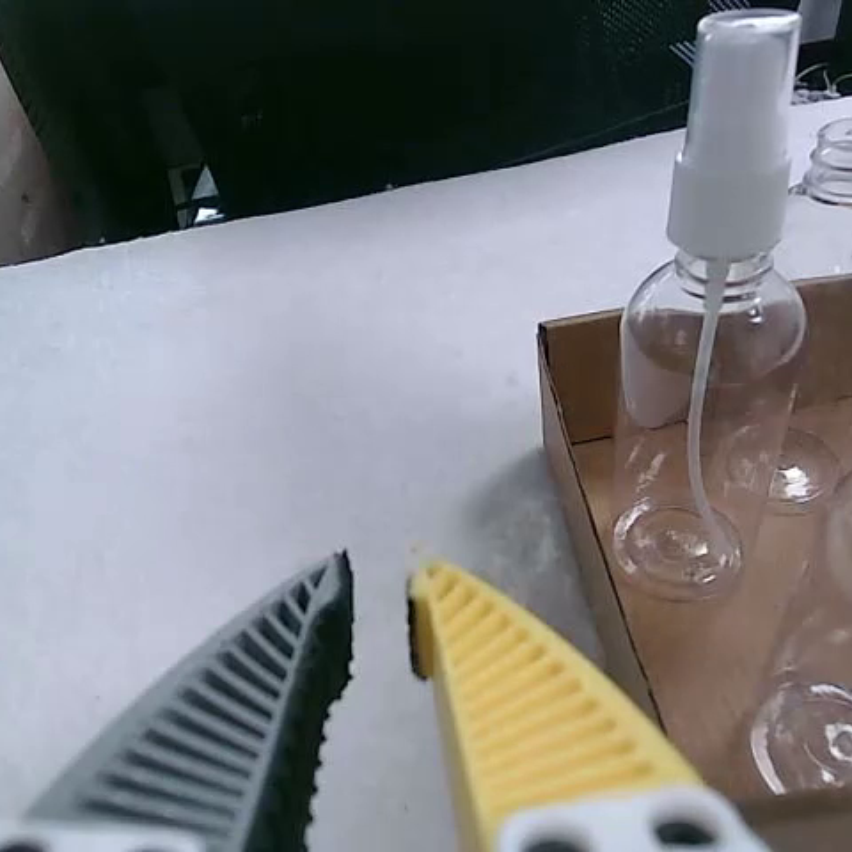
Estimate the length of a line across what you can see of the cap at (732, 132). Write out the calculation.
Real size ≈ 2.1 cm
Endpoints: (688, 128), (786, 139)
Size in pixels = √((786 - 688)² + (139 - 128)²) = 99 px
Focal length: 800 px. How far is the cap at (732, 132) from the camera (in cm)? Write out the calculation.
Distance from the camera = focal length · real size / size in pixels = 800 · 2.1 / 99 = 17.0 cm
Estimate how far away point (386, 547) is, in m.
0.330
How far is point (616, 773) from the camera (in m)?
0.088
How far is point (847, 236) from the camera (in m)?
0.244
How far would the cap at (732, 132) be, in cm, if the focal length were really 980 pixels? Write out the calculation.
Distance from the camera = focal length · real size / size in pixels = 980 · 2.1 / 99 = 20.8 cm
